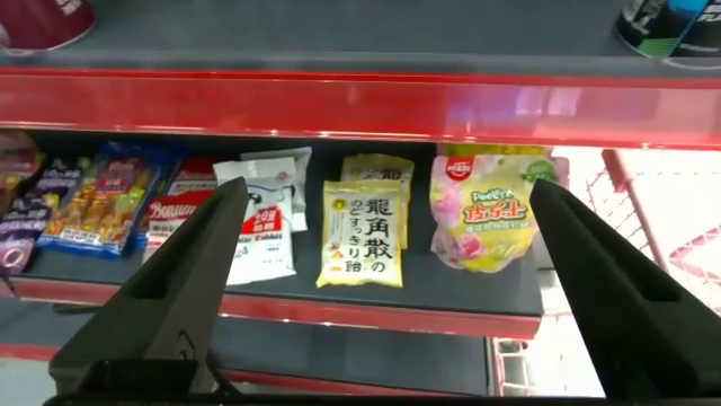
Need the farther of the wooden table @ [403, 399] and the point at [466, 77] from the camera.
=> I can't see the wooden table here.
Find the pink-and-green bag and give the pixel.
=> [486, 214]
Find a yellow-labelled bag. Give the pixel, then the depth in millimetres.
=> [363, 235], 602 mm
